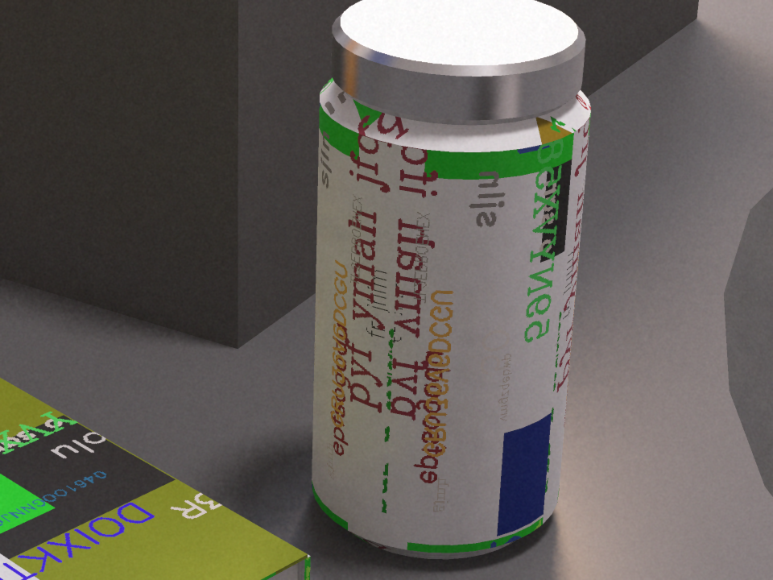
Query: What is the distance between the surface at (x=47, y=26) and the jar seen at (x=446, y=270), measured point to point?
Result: ~0.197 m
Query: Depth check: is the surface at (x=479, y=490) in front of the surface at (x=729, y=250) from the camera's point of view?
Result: yes
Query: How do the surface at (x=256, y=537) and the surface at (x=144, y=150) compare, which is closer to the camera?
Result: the surface at (x=256, y=537)
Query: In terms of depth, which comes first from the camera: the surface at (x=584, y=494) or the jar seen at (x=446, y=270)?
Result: the jar seen at (x=446, y=270)
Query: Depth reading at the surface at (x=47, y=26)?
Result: ~0.624 m
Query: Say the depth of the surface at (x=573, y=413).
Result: ~0.605 m
